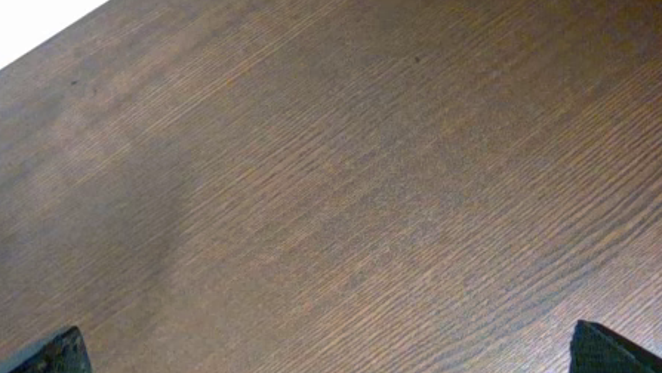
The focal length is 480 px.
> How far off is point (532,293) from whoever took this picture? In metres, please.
Depth: 0.307 metres.
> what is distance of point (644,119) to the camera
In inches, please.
Estimated at 13.3 inches.
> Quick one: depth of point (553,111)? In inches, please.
Roughly 13.7 inches from the viewpoint.
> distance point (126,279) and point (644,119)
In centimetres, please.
About 38.1 centimetres, straight-line.
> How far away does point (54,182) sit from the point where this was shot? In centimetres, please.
The depth is 36.7 centimetres.
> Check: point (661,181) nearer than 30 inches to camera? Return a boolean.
True
